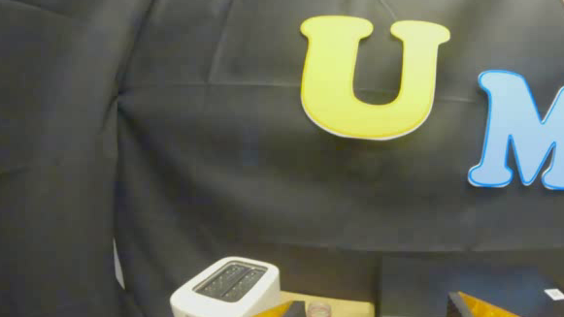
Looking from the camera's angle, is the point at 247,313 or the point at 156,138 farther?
the point at 156,138

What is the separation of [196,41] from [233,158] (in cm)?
37.4

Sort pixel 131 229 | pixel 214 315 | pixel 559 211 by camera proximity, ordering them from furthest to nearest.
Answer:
1. pixel 131 229
2. pixel 559 211
3. pixel 214 315

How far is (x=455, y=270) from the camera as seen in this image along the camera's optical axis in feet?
1.564

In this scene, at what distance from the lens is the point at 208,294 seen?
46.3 centimetres

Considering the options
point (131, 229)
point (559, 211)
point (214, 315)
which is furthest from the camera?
point (131, 229)

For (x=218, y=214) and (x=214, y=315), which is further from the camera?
(x=218, y=214)

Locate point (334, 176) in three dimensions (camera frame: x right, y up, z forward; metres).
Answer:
(0.117, -0.047, 0.689)

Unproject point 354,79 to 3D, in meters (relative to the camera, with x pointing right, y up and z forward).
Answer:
(0.161, 0.211, 0.683)

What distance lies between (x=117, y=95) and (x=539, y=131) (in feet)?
3.575

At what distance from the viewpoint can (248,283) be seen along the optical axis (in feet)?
1.706

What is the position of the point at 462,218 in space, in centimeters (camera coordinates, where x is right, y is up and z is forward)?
(41.1, -16.2, 61.7)

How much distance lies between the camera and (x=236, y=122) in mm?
733

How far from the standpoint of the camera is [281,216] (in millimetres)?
725

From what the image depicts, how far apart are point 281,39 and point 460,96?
0.460 metres

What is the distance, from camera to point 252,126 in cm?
72.4

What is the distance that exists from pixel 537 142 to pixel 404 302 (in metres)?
0.554

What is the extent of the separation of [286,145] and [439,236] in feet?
1.411

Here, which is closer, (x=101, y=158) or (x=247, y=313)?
(x=247, y=313)

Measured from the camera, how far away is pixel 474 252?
60.8 cm

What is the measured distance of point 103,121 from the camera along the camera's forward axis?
2.267 feet

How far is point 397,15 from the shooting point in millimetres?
649

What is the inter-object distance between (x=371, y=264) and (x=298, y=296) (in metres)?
0.215
